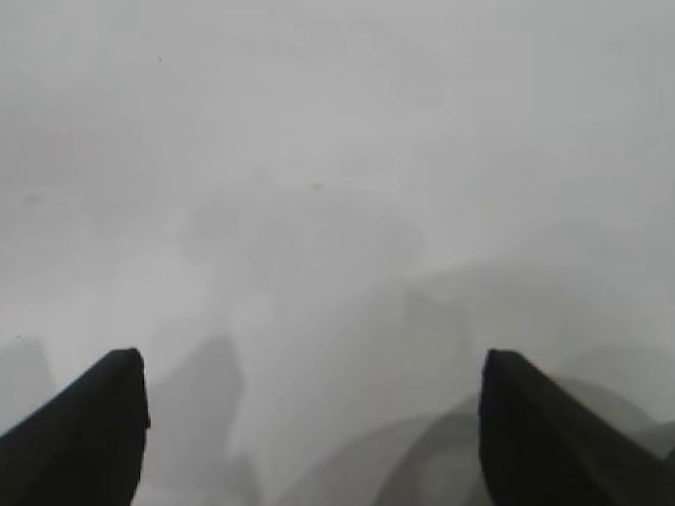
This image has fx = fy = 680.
The real-world distance between pixel (290, 110) and pixel (391, 313) is approximately 9.2 cm.
Of pixel (378, 494) and pixel (607, 180), the one with the larger depth is pixel (607, 180).
The depth of pixel (549, 291) is 32.0 cm.
The range offset of pixel (290, 110) beyond pixel (522, 462) is 18.0 cm.
Pixel (610, 357) sits 32.8 cm from the camera.
Pixel (391, 313) sits 27.6 cm from the camera.
A string stretched from pixel (607, 180) to pixel (610, 357) would measure 9.4 cm.
The straight-line distance between pixel (378, 494) and pixel (522, 462) is 17.2 cm.
